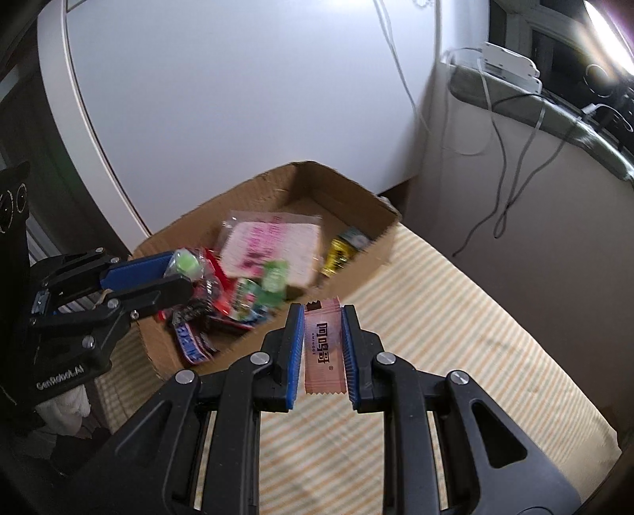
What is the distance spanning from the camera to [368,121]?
40.0 cm

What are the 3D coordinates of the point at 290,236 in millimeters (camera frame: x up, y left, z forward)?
(14, 28, 242)

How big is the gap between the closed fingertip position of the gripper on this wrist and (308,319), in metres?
0.015

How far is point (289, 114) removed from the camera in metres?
0.314

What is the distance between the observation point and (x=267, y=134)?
0.316 meters

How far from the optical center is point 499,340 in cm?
18.4

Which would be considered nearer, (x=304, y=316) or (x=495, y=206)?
(x=304, y=316)

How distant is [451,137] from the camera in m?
0.449

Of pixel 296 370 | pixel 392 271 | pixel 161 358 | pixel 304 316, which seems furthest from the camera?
pixel 392 271

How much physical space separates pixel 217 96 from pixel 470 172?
0.516 m

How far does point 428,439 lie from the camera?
42 millimetres

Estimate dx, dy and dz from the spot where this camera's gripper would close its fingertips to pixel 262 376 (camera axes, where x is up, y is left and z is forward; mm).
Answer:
(-5, 20, -58)

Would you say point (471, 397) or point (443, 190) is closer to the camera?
point (471, 397)

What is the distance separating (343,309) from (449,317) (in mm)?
157

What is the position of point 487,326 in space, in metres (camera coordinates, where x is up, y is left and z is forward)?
(-0.078, -0.173, 0.196)

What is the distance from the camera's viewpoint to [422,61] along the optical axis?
1.159ft

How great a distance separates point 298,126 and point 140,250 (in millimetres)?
278

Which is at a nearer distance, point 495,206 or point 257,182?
point 257,182

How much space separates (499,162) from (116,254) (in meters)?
0.701

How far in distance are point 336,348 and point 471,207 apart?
54.3cm

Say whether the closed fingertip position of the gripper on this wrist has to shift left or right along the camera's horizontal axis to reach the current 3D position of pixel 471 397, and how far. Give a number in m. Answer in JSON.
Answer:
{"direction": "right", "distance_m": 0.045}

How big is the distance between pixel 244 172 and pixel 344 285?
23.2 cm

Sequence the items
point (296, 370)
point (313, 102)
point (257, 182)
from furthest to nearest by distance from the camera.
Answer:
1. point (313, 102)
2. point (257, 182)
3. point (296, 370)

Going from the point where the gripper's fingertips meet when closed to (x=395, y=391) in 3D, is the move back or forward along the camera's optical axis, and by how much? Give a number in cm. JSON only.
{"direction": "back", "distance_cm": 6.8}

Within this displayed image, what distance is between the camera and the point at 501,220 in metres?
0.427

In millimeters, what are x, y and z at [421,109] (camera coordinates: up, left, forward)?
(314, -230, 446)

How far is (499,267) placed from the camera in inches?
18.54
